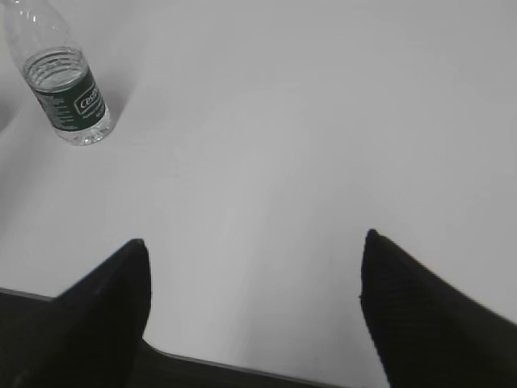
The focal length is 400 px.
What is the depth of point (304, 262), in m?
0.350
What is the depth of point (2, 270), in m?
0.348
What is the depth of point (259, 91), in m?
0.478
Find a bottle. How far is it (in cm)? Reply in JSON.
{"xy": [47, 56], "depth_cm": 34.9}
